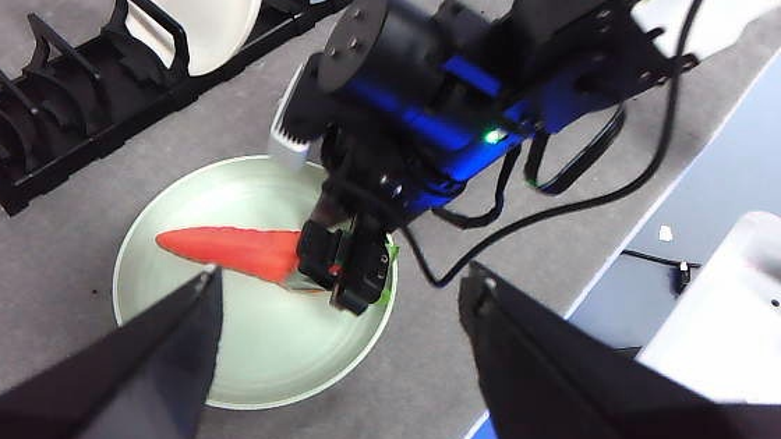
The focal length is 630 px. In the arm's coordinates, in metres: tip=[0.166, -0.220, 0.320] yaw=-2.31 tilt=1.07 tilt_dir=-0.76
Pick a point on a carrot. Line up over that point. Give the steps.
Carrot: pixel (265, 254)
Going straight down, the gripper lands: below the picture
Gap right in the picture ≈ -0.047 m
Gap up in the picture ≈ 0.186 m
Picture right, in the arm's axes = (cos(yaw), sin(yaw)) = (cos(-2.31), sin(-2.31)) = (-0.674, -0.739)
Picture up, in the arm's axes = (-sin(yaw), cos(yaw)) = (0.739, -0.674)
Move = gap right × picture right + gap up × picture up = -0.047 × (-0.674, -0.739) + 0.186 × (0.739, -0.674) = (0.169, -0.091) m
Goal = tip + move = (0.166, -0.220) + (0.169, -0.091) = (0.335, -0.311) m
Length of the move = √(0.169² + (-0.091)²) = 0.192 m
Lined up already (within 0.02 m)? 0.192 ≥ 0.02, so no
